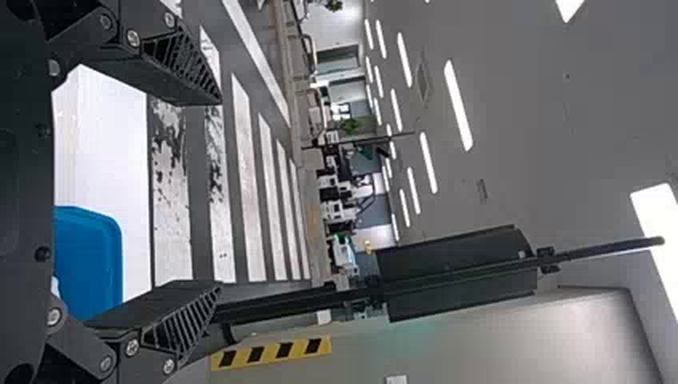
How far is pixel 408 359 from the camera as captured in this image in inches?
84.46

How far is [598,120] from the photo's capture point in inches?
85.34

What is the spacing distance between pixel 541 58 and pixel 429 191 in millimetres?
5160

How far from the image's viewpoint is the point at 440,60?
208.11 inches

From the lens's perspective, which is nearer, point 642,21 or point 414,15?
point 642,21

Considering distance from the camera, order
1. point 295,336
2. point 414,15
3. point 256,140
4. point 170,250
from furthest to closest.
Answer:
point 414,15 → point 256,140 → point 295,336 → point 170,250

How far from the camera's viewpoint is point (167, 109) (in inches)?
89.02

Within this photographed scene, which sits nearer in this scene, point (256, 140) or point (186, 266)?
point (186, 266)

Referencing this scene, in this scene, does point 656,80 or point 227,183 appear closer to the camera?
point 656,80

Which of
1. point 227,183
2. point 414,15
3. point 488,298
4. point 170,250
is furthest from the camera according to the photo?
point 414,15

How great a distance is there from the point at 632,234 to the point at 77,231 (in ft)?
8.620

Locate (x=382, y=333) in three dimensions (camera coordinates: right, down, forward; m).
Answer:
(0.244, 0.909, 2.196)

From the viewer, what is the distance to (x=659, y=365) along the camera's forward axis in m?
2.026

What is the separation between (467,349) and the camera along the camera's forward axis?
2131mm

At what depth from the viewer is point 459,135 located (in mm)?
4976

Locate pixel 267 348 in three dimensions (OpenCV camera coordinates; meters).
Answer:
(-0.494, 1.017, 2.230)

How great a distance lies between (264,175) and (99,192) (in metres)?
3.959

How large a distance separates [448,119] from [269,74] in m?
3.097

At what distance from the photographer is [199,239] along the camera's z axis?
2382 millimetres

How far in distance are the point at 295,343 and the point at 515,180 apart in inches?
103.35

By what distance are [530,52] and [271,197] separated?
325.3cm

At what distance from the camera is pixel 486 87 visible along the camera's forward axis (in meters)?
3.816

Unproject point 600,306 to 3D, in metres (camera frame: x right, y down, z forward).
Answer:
(1.583, 0.718, 2.127)
